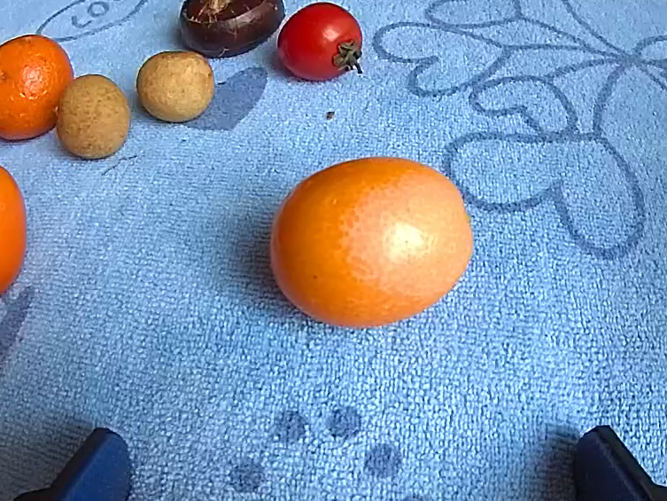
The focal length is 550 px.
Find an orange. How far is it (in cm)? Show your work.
Pixel: (370, 239)
Opposite edges: (274, 273), (465, 209)
Apparent span = sqrt((465 - 274)^2 + (273 - 209)^2) = 201 px
Physical span ≈ 4.2 cm
Distance from the camera = focal length * physical span / apparent span = 550 * 4.2 / 201 = 11.5 cm
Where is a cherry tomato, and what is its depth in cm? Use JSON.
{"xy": [321, 39], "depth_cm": 16.8}
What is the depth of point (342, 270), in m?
0.11
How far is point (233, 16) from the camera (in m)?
0.18
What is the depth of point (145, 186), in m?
0.16
